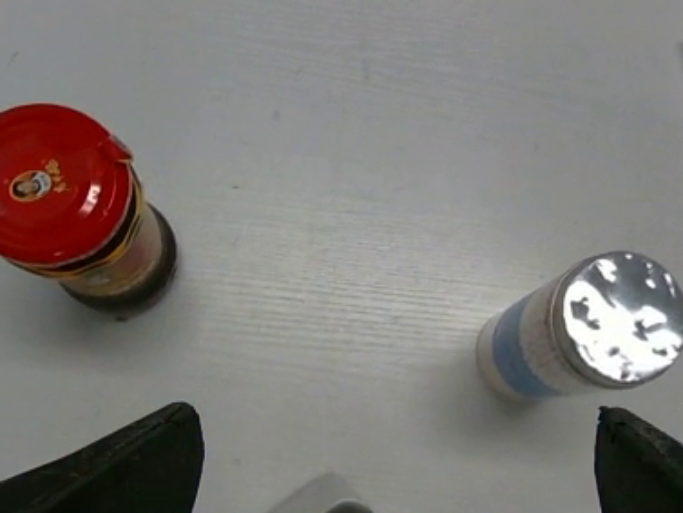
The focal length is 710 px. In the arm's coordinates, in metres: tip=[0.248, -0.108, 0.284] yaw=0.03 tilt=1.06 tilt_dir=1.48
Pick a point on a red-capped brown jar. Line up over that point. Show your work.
Red-capped brown jar: pixel (46, 187)
Spot straight below the gripper: (316, 445)
Offset right in the picture ≈ -0.117 m
Offset up in the picture ≈ 0.097 m
Picture right, in the arm's axes = (cos(yaw), sin(yaw)) = (cos(0.03), sin(0.03)) = (1.000, 0.030)
Picture up, in the arm's axes = (-sin(yaw), cos(yaw)) = (-0.030, 1.000)
Move = offset right × picture right + offset up × picture up = -0.117 × (1.000, 0.030) + 0.097 × (-0.030, 1.000) = (-0.120, 0.093) m
New position = tip + move = (0.248, -0.108) + (-0.120, 0.093) = (0.128, -0.015) m
Length of the move = √((-0.120)² + 0.093²) = 0.152 m
Already lined up (within 0.02 m)? 0.152 ≥ 0.02, so no
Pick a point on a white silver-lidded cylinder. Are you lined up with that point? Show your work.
White silver-lidded cylinder: pixel (606, 325)
Spot straight below the gripper: (316, 445)
Offset right in the picture ≈ 0.108 m
Offset up in the picture ≈ 0.047 m
Picture right, in the arm's axes = (cos(yaw), sin(yaw)) = (cos(0.03), sin(0.03)) = (1.000, 0.030)
Picture up, in the arm's axes = (-sin(yaw), cos(yaw)) = (-0.030, 1.000)
Move = offset right × picture right + offset up × picture up = 0.108 × (1.000, 0.030) + 0.047 × (-0.030, 1.000) = (0.107, 0.050) m
New position = tip + move = (0.248, -0.108) + (0.107, 0.050) = (0.355, -0.058) m
Length of the move = √(0.107² + 0.050²) = 0.118 m
Lined up (within 0.02 m)? 0.118 ≥ 0.02, so no
